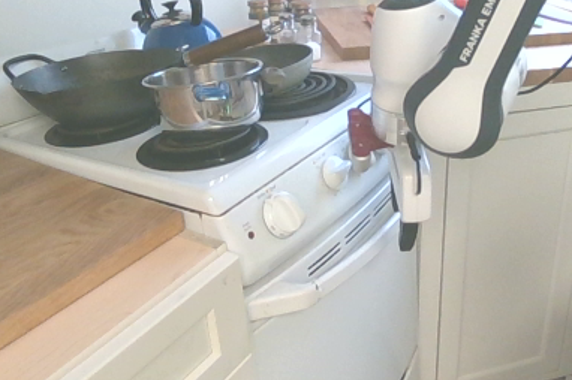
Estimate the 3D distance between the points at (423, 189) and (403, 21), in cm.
19.7
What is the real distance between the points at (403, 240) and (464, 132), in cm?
27.5
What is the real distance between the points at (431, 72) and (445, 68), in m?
0.02
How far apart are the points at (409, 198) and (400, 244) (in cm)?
13.4
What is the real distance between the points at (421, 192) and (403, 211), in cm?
3.4
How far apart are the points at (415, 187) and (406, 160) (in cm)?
3.5
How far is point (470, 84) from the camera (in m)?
0.55
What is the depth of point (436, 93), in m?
0.57
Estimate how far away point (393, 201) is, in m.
0.88
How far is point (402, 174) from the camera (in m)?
0.69
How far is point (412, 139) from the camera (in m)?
0.71
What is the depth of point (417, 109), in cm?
58.8
